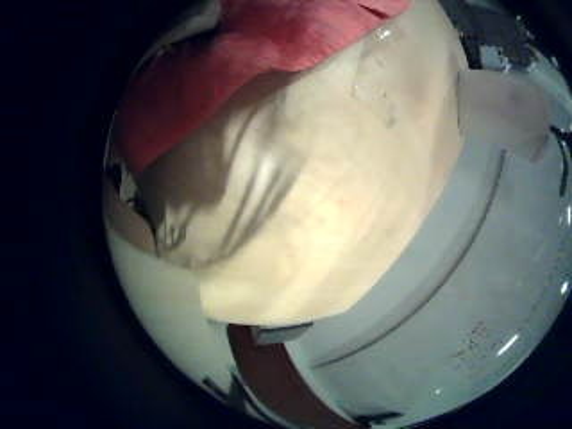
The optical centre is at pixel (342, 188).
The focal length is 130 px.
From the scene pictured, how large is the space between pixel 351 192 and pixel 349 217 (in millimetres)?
29

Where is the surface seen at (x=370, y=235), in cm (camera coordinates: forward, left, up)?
(17.3, -3.7, -6.2)

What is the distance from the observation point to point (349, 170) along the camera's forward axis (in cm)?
11.3

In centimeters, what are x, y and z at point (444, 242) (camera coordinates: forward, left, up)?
(54.3, -50.3, -26.6)

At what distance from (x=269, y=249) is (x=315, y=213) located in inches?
2.06

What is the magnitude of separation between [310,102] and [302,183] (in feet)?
0.184

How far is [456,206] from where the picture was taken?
22.26 inches

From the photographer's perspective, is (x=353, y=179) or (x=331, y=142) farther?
(x=353, y=179)

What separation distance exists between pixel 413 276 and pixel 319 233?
0.712 metres

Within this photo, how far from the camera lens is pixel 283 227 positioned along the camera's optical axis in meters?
0.101

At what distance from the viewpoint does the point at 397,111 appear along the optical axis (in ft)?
0.379

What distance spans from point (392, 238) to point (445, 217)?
1.919 ft

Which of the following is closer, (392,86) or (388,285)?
(392,86)

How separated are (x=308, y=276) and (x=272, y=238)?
78 millimetres

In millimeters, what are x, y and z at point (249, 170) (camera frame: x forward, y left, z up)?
(73, 59, 12)

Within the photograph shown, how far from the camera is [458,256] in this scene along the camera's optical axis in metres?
0.469

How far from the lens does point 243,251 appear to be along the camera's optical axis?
0.089 m

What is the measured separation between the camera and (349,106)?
3.58 inches

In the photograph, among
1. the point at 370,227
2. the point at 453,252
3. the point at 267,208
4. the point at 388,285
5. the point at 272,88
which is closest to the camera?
the point at 272,88

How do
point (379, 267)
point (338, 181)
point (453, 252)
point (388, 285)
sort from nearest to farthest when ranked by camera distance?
point (338, 181) → point (379, 267) → point (453, 252) → point (388, 285)

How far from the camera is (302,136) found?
0.084 m

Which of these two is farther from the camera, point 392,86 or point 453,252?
point 453,252

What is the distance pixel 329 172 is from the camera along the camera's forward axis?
0.342 feet
